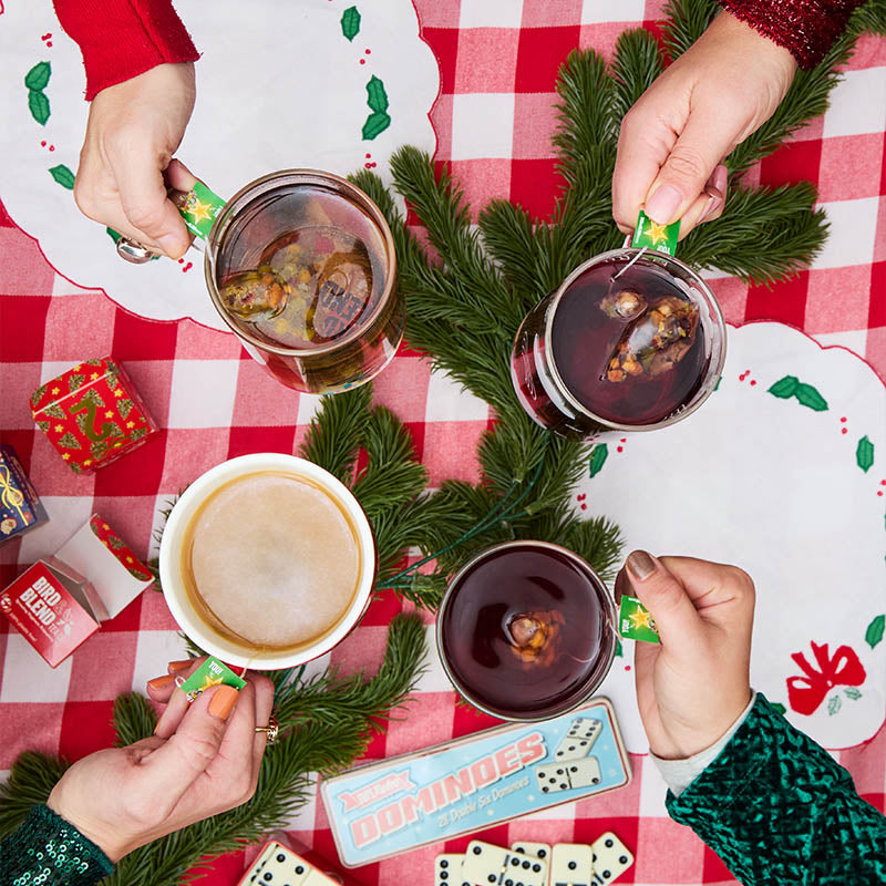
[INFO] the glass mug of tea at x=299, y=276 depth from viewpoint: 558 mm
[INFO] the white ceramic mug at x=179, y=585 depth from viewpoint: 555 mm
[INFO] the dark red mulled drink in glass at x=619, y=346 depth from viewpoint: 570 mm
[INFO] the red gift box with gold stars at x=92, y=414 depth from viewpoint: 638 mm
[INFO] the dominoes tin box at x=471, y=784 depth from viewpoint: 674 mm
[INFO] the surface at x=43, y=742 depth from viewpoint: 657 mm
